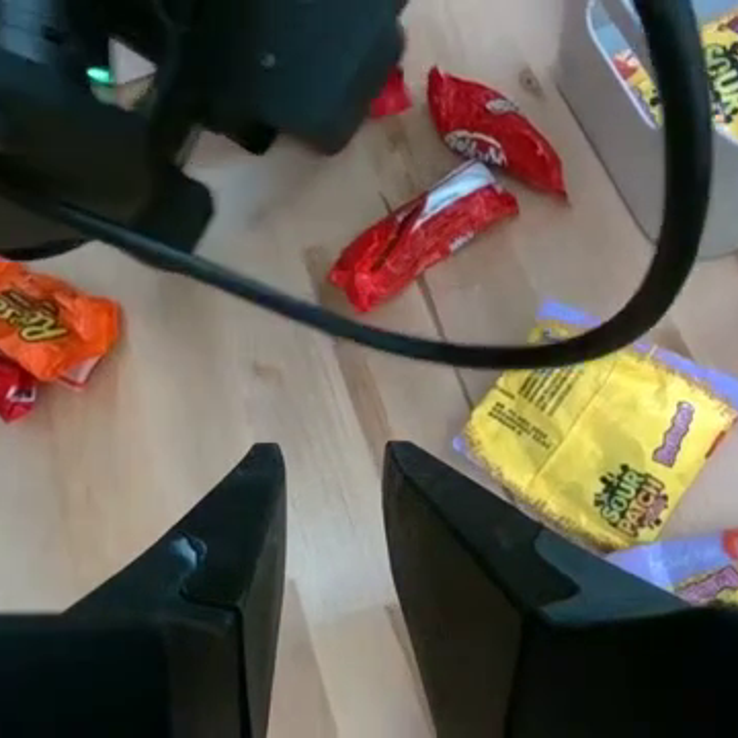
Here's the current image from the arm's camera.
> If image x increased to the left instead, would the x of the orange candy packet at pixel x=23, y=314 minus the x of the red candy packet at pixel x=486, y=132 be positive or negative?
positive
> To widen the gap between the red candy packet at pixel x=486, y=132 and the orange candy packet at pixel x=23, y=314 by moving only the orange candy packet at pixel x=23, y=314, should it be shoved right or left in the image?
left
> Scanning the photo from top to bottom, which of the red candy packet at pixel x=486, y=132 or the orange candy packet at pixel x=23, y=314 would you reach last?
the orange candy packet
